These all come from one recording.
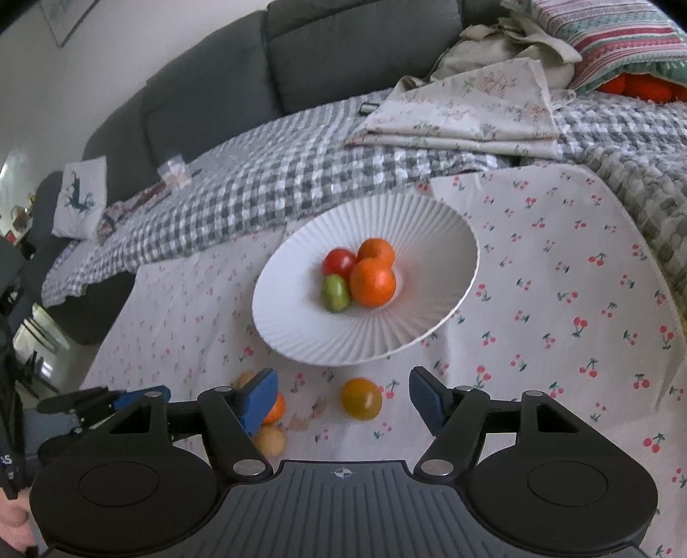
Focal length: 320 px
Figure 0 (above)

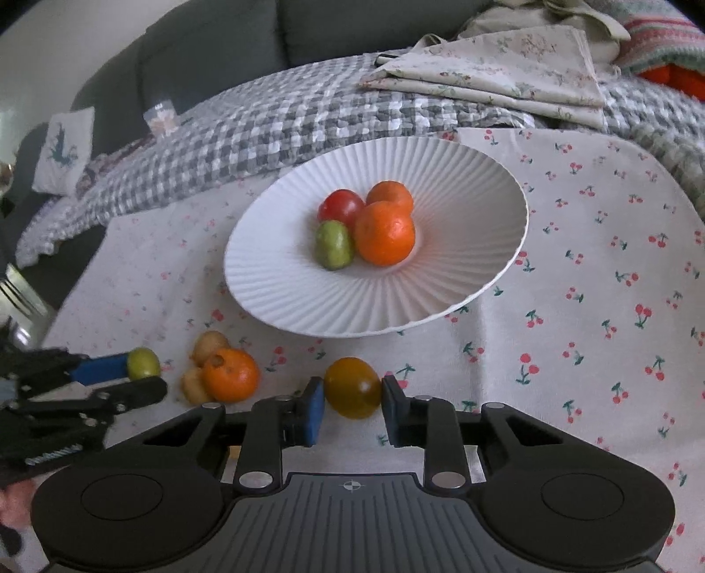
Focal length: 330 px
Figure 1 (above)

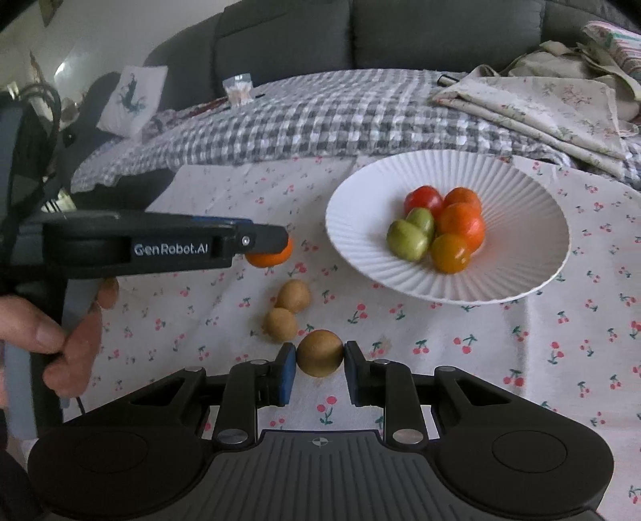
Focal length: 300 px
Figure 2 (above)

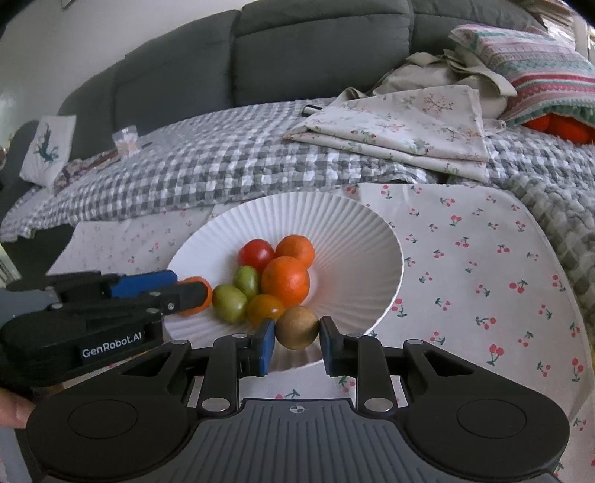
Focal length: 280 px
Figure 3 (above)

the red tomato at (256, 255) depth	0.246m
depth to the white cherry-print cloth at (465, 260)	0.225m
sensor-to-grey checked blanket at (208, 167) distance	0.404m
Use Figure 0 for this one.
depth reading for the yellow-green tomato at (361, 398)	0.211m
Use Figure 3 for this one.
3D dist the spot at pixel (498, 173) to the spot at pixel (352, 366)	0.357m
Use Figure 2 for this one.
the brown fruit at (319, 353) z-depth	0.130m
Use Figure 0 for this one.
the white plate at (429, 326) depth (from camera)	0.210m
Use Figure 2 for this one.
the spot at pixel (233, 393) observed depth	0.074m
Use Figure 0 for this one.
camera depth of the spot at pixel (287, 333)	0.264m
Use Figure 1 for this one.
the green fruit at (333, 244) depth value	0.214m
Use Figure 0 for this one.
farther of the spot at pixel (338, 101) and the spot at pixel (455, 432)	The spot at pixel (338, 101)
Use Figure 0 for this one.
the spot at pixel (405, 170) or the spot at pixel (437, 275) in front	The spot at pixel (437, 275)
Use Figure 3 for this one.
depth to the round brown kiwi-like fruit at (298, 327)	0.131m
